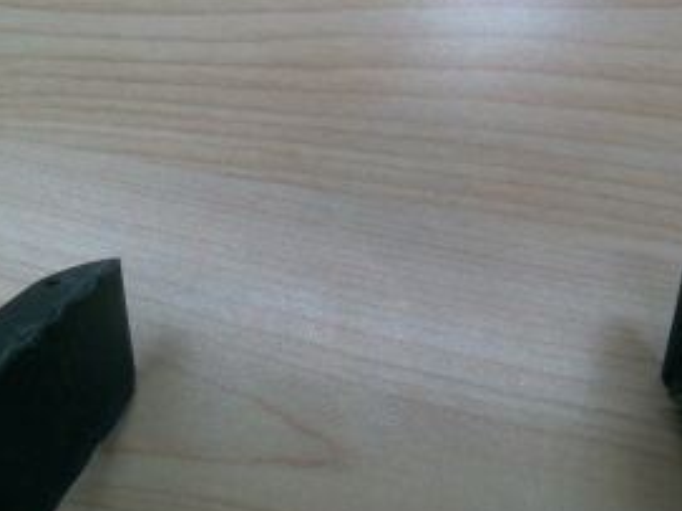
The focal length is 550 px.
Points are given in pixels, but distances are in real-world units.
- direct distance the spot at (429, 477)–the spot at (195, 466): 4.2cm
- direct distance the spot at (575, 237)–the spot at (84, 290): 9.6cm
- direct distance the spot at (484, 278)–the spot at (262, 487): 6.0cm
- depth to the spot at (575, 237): 11.8cm
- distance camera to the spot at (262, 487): 10.0cm
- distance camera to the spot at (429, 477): 10.0cm
